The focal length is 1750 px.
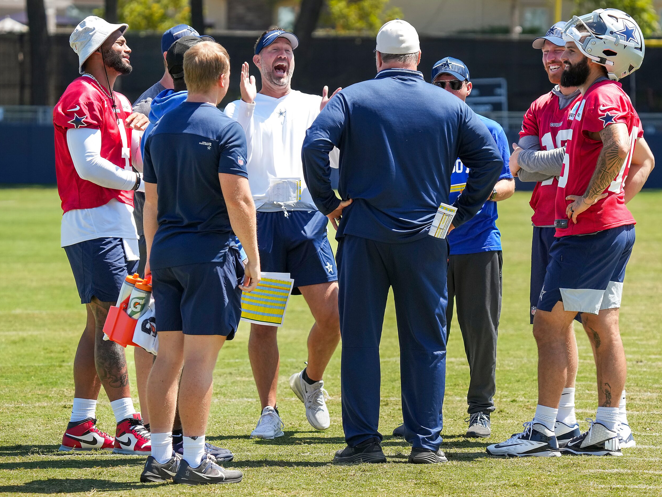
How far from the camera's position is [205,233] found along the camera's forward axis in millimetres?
8730

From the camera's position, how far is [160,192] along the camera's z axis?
8807 millimetres

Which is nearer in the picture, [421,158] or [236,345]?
[421,158]

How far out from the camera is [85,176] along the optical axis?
1024 centimetres

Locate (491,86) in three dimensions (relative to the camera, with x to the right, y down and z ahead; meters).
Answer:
(6.06, -6.12, 66.17)

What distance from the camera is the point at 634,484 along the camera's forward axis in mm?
8541

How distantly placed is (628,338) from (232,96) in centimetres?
5329

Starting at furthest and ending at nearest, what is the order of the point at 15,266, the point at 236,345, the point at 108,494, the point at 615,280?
the point at 15,266
the point at 236,345
the point at 615,280
the point at 108,494

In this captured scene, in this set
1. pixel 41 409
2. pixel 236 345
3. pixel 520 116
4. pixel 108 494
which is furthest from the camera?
pixel 520 116

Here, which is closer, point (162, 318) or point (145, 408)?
point (162, 318)

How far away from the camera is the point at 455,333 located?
17.9m

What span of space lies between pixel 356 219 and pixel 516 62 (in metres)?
57.4

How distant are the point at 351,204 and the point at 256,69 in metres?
61.2

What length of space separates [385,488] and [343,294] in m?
1.59

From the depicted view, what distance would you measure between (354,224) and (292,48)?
225 centimetres

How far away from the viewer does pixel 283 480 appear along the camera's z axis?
8.84m

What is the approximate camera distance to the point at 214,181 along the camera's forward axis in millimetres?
8668

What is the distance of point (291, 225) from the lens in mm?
11327

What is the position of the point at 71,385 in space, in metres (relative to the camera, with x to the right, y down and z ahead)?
(-1.99, 1.05, 13.39)

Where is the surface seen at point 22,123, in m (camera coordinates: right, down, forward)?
(-10.84, -4.41, 61.49)

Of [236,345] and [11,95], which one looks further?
[11,95]

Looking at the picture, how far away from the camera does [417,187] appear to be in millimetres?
9581

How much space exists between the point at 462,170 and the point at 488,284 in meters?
0.80
